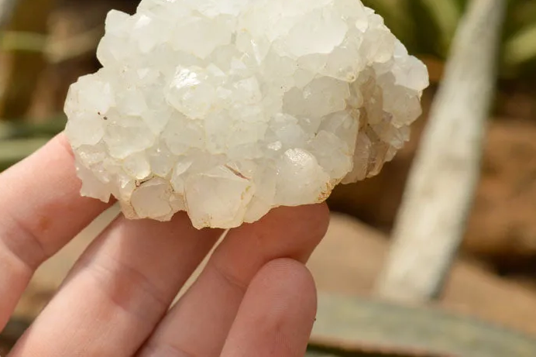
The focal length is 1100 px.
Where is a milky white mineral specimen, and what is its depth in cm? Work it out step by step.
Pixel: (240, 104)
Endpoints: (67, 132), (426, 72)
Apparent span = √((426 − 67)² + (132 − 72)²) = 364 px
True span ≈ 7.4 cm
Distance = focal length × true span ÷ apparent span = 1100 × 7.4 ÷ 364 = 22.4 cm
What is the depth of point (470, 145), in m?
0.279
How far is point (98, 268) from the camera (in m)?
0.228
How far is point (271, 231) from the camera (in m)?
0.224
